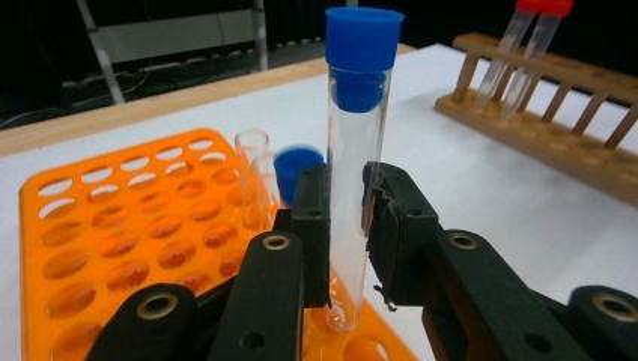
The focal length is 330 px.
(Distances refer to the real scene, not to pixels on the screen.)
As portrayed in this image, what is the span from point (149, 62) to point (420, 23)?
5.016 ft

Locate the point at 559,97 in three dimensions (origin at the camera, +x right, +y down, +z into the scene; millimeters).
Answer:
(246, -86, 332)

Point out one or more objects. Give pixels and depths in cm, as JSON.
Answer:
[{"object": "orange rack", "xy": [113, 226], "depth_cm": 17.5}, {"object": "capped tube", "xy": [357, 151], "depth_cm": 7.1}]

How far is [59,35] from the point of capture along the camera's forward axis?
1.548 m

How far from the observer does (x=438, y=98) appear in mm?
389

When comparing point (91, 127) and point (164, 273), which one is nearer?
point (164, 273)

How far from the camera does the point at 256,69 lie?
79.67 inches

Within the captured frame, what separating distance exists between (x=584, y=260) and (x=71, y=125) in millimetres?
503

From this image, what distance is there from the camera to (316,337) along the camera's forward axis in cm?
13.3

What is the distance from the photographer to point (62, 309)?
0.139m

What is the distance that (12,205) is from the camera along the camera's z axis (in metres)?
0.247

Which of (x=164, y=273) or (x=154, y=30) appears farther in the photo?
(x=154, y=30)

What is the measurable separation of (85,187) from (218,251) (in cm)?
10.3

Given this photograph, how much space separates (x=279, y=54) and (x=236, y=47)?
287 millimetres

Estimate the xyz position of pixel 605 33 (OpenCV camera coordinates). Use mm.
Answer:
(685, -352, 777)

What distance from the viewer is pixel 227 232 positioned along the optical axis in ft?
0.575

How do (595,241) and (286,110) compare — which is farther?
(286,110)

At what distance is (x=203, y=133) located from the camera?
0.808 ft
